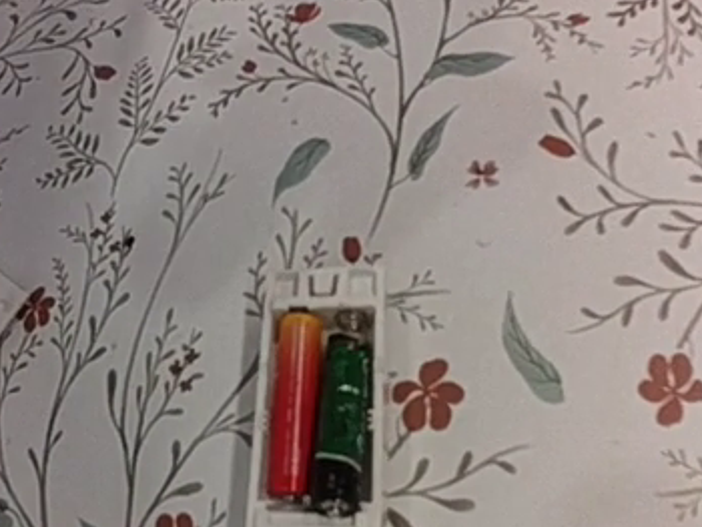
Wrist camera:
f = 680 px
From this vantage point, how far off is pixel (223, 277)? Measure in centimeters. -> 19.3 cm
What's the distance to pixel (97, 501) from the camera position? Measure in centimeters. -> 16.5 cm
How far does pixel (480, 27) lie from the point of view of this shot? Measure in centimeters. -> 22.9 cm
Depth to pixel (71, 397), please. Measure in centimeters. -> 18.1 cm
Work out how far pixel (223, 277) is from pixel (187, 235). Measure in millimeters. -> 20 mm
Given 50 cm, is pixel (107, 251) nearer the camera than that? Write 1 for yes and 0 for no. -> 1
